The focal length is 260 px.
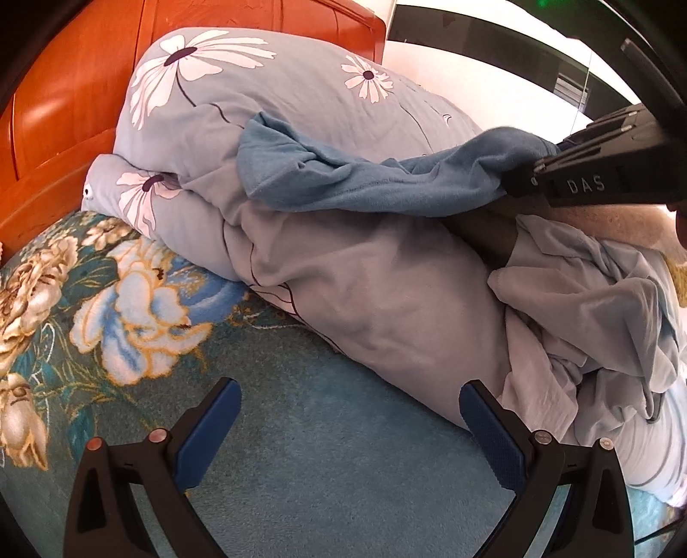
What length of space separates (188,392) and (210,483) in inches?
2.58

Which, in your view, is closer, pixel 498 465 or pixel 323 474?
pixel 498 465

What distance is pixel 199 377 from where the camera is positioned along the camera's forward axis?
163 mm

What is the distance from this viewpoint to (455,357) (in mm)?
154

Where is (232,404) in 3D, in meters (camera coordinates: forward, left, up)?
(0.095, 0.046, -0.046)

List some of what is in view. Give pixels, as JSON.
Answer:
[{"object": "pale grey garment", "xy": [601, 309]}, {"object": "teal blanket", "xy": [322, 451]}, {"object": "duvet", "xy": [301, 107]}, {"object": "orange wooden headboard", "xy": [65, 107]}]

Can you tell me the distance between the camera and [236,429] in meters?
0.147

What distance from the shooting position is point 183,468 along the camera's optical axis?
0.178 ft

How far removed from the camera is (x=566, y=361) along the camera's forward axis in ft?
0.412

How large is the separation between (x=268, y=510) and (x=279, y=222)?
0.598 ft

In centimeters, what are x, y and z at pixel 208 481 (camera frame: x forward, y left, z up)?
(11.5, 8.3, -11.4)

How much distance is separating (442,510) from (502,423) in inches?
4.49

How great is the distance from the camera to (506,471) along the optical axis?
5.7cm

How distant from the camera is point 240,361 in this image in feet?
0.598

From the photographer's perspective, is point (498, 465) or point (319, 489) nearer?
point (498, 465)

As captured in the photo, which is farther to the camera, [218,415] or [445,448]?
[445,448]

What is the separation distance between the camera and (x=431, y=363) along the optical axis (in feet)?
0.504

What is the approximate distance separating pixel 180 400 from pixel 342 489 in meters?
0.122
